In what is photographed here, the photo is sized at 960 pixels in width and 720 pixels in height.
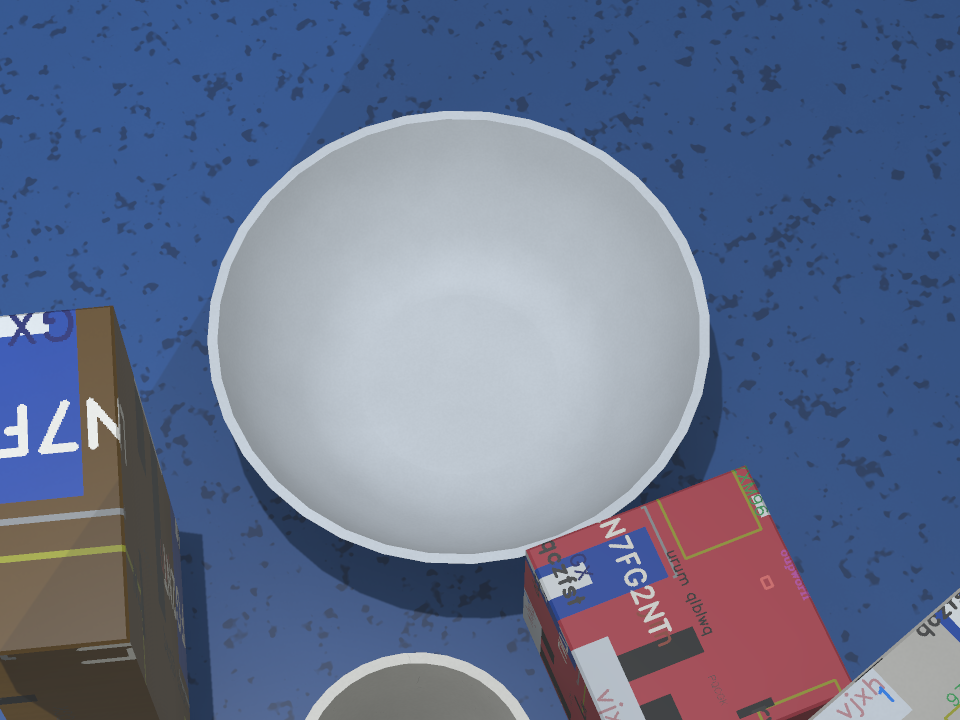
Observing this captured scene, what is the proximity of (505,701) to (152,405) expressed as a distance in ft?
0.623

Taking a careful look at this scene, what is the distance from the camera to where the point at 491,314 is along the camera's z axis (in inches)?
32.51

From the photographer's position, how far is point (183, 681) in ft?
2.499

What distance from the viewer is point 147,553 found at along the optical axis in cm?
68.5

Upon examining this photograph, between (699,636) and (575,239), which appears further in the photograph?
(575,239)

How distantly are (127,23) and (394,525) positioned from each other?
211mm

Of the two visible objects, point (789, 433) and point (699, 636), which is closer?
point (699, 636)

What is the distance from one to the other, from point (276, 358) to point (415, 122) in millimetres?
85

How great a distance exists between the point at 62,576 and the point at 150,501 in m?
0.086

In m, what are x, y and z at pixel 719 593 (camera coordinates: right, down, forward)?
(0.067, 0.066, 0.729)

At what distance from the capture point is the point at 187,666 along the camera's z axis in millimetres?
781

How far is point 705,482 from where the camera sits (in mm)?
743

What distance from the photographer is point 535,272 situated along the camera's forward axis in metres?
0.828

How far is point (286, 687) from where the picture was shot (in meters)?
0.778

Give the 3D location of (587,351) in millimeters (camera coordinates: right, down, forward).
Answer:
(34, -3, 819)

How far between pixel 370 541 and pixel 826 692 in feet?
0.451

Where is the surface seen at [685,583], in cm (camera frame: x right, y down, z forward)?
(5.8, 6.3, 73.0)

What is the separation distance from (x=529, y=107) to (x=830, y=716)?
1.111ft

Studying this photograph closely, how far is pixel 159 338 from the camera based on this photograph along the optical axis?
827 millimetres

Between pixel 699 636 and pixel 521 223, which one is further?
pixel 521 223

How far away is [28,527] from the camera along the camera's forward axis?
63.0 cm
